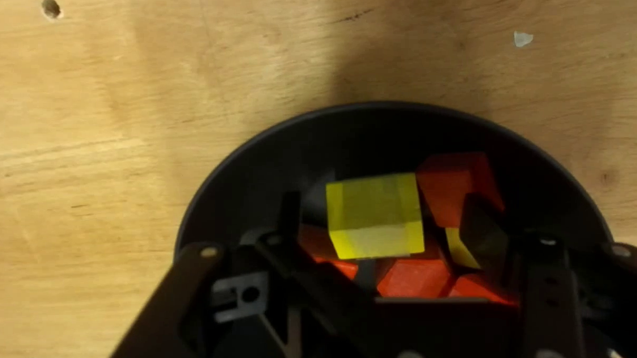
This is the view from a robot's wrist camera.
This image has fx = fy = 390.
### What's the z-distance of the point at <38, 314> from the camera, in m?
roughly 0.279m

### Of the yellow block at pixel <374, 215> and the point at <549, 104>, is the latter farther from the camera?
yes

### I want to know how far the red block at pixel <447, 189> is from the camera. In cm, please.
roughly 15.7cm

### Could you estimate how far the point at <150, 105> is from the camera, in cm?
roughly 20.7cm

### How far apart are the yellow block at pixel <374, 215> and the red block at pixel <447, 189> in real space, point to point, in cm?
roughly 3.2cm

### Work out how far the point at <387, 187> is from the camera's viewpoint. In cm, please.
roughly 15.7cm

